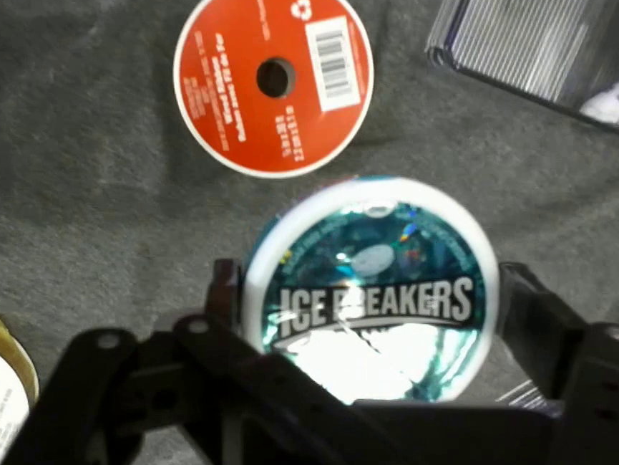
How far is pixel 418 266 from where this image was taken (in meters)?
0.15

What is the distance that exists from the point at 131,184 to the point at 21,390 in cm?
12.6

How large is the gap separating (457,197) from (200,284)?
0.526 feet

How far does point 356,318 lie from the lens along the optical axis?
0.15m

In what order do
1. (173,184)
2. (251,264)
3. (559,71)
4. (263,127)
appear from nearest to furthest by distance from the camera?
(251,264)
(263,127)
(173,184)
(559,71)

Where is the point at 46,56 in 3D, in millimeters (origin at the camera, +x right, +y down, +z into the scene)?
(-134, -89, 258)

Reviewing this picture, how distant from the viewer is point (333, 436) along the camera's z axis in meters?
0.08

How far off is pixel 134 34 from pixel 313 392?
0.773 feet

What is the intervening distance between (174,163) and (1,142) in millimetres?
88

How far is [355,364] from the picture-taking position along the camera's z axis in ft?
0.51

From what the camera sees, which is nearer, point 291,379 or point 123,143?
point 291,379

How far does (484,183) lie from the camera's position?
1.052 feet

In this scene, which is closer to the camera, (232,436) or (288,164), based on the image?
(232,436)

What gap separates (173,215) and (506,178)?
19.8 centimetres

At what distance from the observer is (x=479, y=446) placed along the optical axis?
89 millimetres

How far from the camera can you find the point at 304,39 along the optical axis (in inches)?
10.03

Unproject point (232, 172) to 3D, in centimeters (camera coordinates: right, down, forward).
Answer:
(-4.3, -3.3, 28.7)

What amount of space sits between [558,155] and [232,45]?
208 mm

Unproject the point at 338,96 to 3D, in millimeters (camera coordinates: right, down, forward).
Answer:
(14, -69, 265)

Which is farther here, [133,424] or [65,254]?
[65,254]

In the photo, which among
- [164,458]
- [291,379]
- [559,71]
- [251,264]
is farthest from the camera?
[164,458]

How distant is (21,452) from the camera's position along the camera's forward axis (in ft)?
0.26

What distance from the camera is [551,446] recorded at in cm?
8.2
